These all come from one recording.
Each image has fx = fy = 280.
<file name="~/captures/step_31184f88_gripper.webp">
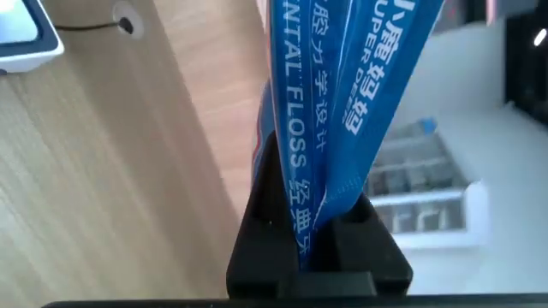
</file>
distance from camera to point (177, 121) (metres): 0.521
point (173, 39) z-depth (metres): 0.522
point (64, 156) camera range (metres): 0.331
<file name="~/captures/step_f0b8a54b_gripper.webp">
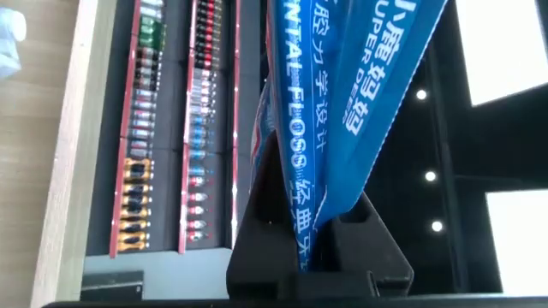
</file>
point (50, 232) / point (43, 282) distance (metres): 0.062
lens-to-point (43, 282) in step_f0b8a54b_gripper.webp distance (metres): 0.355
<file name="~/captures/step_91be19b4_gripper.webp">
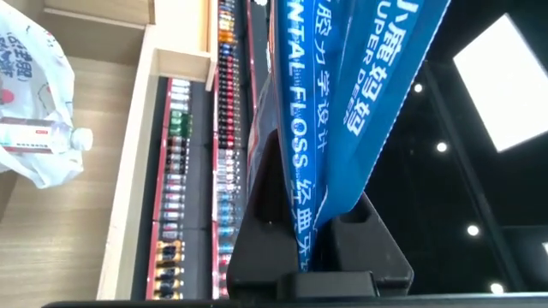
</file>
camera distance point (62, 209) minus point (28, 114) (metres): 0.083
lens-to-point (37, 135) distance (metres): 0.469
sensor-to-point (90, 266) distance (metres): 0.610
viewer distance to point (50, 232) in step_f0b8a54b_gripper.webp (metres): 0.368
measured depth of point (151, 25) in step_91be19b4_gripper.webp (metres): 0.784
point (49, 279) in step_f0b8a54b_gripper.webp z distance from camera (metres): 0.356
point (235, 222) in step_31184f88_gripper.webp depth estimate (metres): 0.667
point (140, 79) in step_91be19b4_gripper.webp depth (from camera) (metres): 0.667
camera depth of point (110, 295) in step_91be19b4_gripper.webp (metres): 0.425
